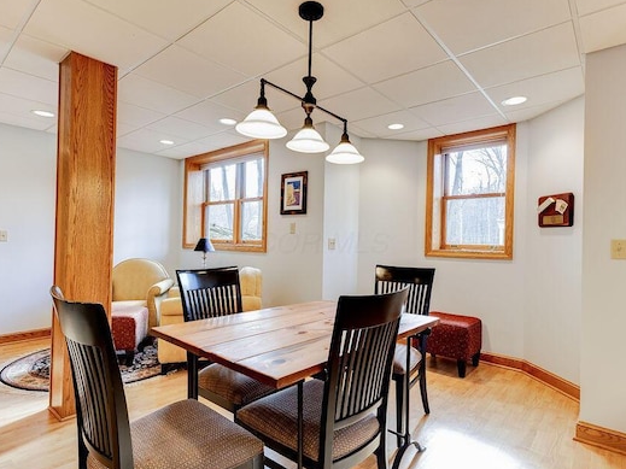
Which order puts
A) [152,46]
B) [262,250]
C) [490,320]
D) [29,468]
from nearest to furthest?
[29,468]
[152,46]
[490,320]
[262,250]

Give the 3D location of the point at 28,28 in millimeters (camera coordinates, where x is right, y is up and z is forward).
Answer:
(-1624, 1175, 2079)

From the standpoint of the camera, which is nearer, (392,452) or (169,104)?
(392,452)

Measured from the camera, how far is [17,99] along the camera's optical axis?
125 inches

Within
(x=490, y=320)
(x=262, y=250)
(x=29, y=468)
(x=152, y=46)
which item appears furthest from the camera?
(x=262, y=250)

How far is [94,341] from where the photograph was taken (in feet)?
3.28

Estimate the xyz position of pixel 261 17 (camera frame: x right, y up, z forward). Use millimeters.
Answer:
(-278, 1160, 1958)

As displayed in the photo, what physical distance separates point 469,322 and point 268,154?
112 inches

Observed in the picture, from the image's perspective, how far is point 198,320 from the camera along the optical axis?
2.15 meters

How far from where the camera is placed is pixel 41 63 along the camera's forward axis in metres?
2.49

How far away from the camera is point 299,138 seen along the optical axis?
202cm

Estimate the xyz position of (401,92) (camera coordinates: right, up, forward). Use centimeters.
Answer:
(69, 111, 285)

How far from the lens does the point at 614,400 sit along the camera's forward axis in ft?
7.00

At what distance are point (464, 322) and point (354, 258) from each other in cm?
134

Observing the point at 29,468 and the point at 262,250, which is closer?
the point at 29,468

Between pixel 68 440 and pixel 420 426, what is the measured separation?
2170mm

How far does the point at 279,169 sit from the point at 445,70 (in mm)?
2159

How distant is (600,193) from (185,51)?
2.72 metres

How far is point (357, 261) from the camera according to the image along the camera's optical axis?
165 inches

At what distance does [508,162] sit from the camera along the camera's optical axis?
140 inches

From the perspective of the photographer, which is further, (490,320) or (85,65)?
(490,320)

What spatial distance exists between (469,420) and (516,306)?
4.82ft

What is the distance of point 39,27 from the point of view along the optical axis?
6.77 ft
